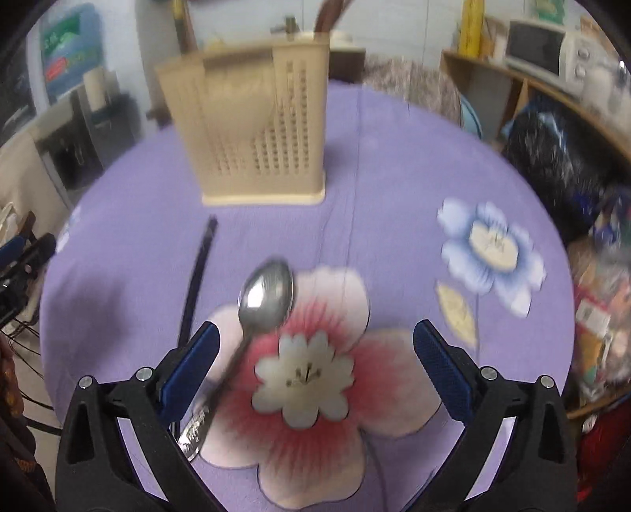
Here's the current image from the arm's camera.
What depth does the camera see the black chopstick @ (197, 276) at? I need it in cm. Answer in JSON.
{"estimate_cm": 18.4}

Is the metal spoon @ (266, 295) in excess of 10 centimetres from the lens? Answer in JSON.
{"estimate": true}

What's the range from the camera to the cream perforated utensil holder @ (252, 130)? I need it in cm. Answer in JSON.
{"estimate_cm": 17.4}

Which one's further back, the spot at (430, 199) or the spot at (284, 272)? Answer in JSON.
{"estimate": "spot at (430, 199)"}

Which one is more in the foreground, the spot at (483, 168) or the spot at (333, 269)? Answer in JSON.
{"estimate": "spot at (333, 269)"}

